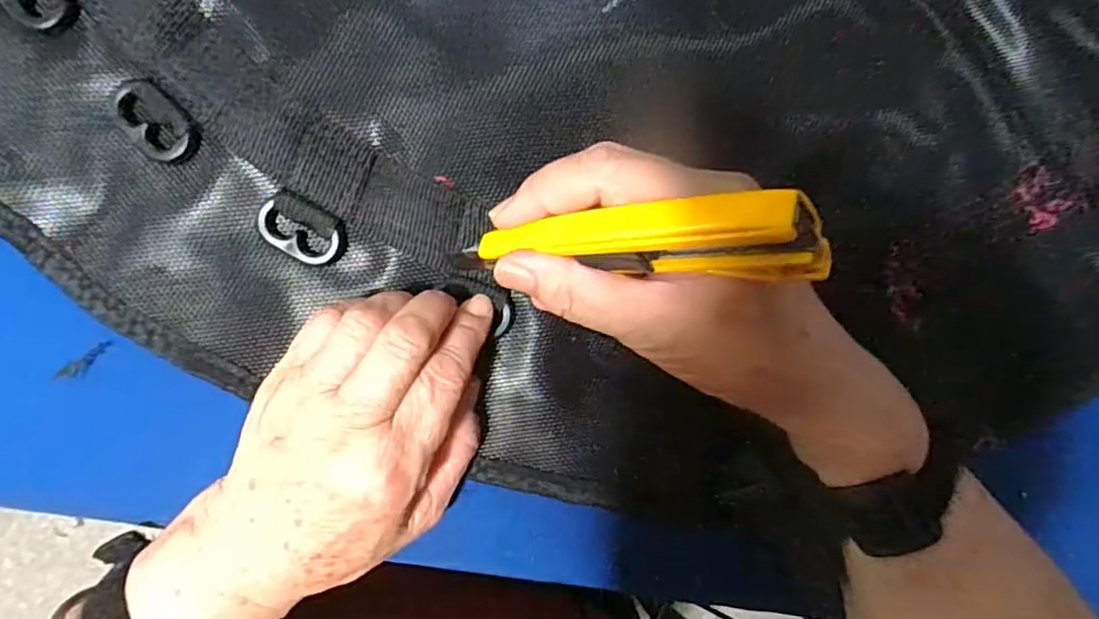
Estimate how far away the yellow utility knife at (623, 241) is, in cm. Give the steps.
Edges: (482, 236), (831, 246)
Real span across the view ~ 12.0 cm
Span in the image = sqrt((831 - 482)**2 + (246 - 236)**2) = 349 px
Focal length ~ 590 px
Distance from the camera = focal length * real span / span in the image = 590 * 12.0 / 349 = 20.3 cm
